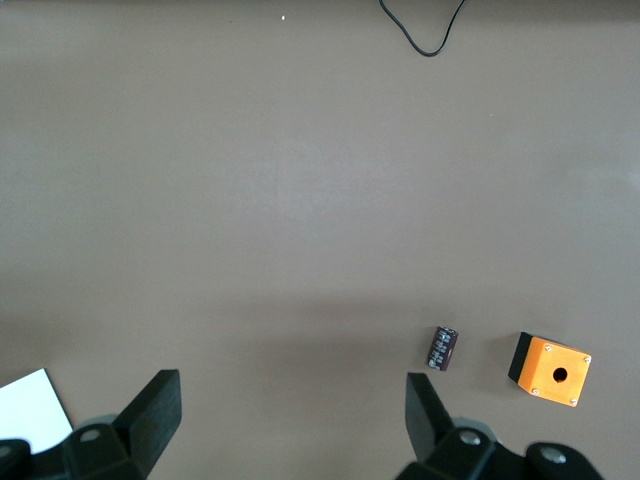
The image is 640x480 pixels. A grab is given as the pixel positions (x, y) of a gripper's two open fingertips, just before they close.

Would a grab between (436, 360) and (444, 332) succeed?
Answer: No

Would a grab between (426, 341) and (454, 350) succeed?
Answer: Yes

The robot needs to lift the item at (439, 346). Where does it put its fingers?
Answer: [[427, 368], [449, 321]]

